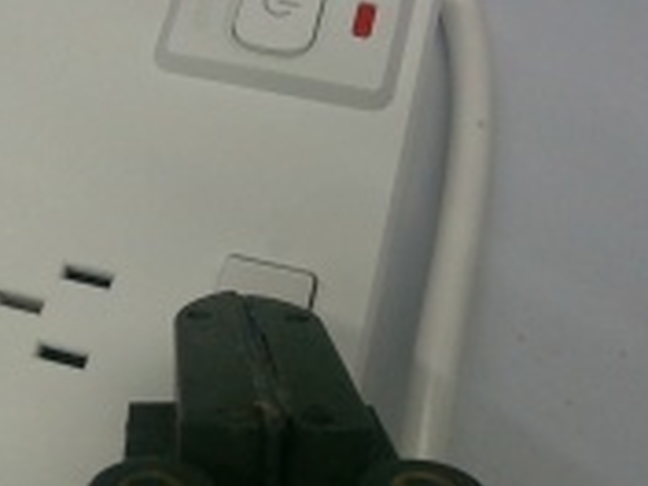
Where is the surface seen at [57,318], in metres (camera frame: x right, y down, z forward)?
(-0.039, 0.011, 0.112)

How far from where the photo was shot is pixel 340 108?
0.129 m

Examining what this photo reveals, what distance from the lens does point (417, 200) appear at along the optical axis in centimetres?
14.7

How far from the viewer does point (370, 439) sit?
7.4 cm

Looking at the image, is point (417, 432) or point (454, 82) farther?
point (454, 82)

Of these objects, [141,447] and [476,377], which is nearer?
[141,447]

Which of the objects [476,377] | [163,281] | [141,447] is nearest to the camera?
[141,447]

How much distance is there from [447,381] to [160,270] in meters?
0.045

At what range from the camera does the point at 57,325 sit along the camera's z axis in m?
0.111

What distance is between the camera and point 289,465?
0.241 ft

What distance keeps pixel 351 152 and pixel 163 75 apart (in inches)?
1.29

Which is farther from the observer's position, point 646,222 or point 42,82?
point 646,222

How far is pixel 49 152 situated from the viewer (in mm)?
123

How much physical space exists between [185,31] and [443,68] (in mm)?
52

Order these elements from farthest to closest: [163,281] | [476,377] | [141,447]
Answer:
[476,377], [163,281], [141,447]

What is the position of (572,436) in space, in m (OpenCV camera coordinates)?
(0.039, 0.031, 0.135)

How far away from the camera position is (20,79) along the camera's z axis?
0.128m

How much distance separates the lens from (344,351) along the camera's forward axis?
0.109 metres

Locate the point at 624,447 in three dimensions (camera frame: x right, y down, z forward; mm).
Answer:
(46, 33, 135)

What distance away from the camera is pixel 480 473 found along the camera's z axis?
0.429 ft

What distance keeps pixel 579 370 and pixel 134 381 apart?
0.074 m

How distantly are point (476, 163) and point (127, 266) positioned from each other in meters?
0.064
